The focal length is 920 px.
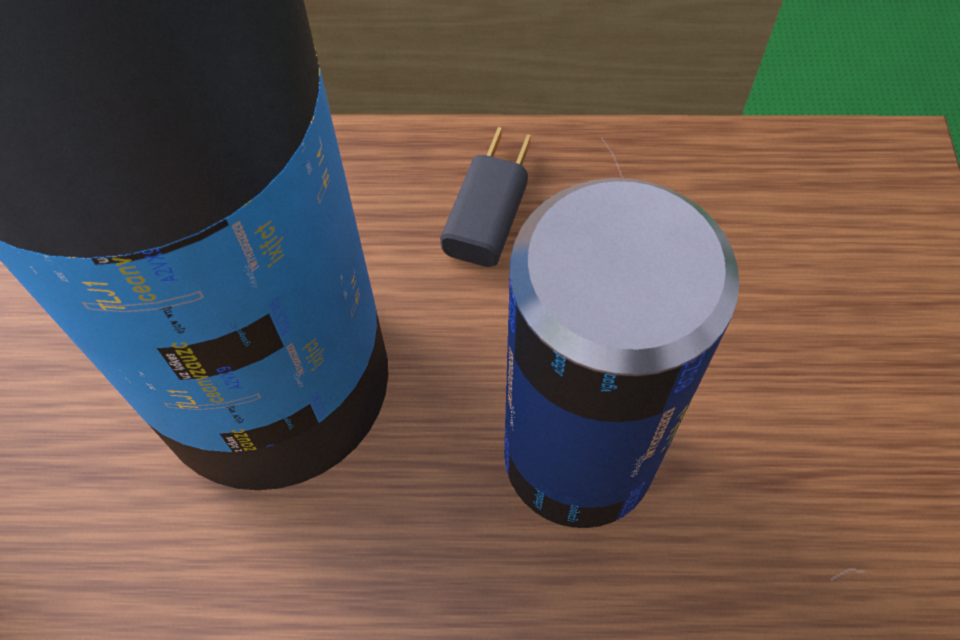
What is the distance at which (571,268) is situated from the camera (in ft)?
0.685

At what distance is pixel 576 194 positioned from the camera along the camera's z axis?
218 mm

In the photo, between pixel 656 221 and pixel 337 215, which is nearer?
pixel 656 221

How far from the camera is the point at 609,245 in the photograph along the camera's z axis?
0.694 ft

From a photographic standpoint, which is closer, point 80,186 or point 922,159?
point 80,186

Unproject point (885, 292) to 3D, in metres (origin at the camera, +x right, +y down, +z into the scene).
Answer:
(0.158, -0.011, 0.358)

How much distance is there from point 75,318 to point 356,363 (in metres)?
0.095

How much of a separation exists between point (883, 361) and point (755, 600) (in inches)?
4.17

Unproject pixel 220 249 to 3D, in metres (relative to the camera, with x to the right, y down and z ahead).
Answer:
(-0.056, -0.015, 0.198)

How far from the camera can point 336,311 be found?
25.7cm

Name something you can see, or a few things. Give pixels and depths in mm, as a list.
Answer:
- plug (485,207): 359 mm

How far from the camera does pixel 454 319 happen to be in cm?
35.5

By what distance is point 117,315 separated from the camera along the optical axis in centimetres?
20.9

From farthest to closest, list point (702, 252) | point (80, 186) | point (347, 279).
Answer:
point (347, 279)
point (702, 252)
point (80, 186)

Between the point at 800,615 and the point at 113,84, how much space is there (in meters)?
0.262

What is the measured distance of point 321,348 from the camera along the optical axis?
261 mm

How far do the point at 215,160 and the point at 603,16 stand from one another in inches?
21.96

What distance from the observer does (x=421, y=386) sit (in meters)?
0.342
